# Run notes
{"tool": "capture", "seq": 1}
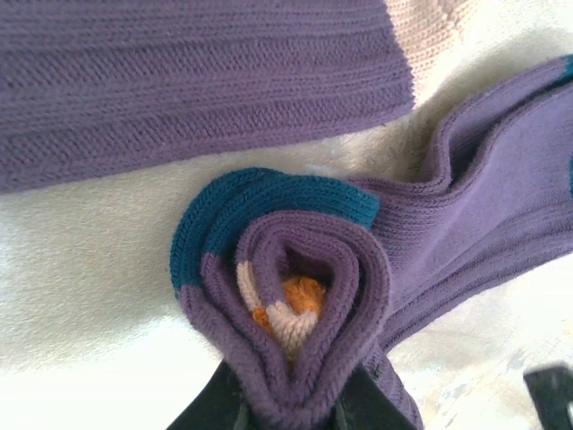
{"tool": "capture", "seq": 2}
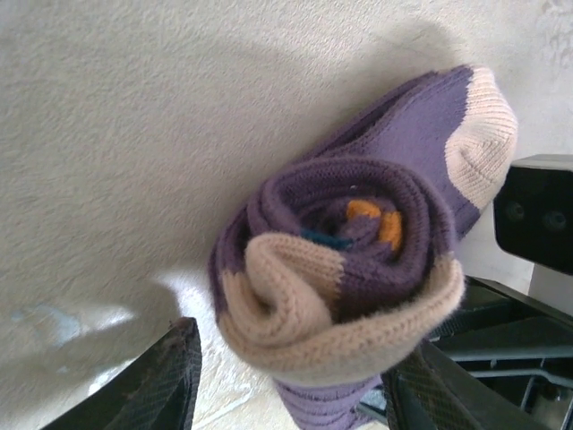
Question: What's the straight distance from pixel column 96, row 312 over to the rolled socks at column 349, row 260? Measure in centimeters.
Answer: Best guess: 6.3 centimetres.

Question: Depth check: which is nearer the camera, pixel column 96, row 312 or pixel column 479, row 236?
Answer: The nearer one is pixel column 96, row 312.

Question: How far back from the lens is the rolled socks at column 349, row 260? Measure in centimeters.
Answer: The rolled socks at column 349, row 260 sits about 7.1 centimetres away.

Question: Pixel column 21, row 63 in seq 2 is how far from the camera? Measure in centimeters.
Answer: 6.5 centimetres from the camera.

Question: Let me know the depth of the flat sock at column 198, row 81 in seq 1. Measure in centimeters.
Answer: 6.8 centimetres from the camera.

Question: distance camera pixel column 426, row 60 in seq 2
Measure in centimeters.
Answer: 13.3 centimetres from the camera.

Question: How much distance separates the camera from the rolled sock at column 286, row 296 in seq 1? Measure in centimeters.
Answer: 7.8 centimetres, roughly.

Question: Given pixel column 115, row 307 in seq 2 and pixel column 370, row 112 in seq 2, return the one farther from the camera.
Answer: Pixel column 370, row 112 in seq 2 sits farther back.

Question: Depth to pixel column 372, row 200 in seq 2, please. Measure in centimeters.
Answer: That's 8.7 centimetres.

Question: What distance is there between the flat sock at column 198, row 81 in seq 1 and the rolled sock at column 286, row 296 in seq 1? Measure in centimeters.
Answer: approx 4.9 centimetres

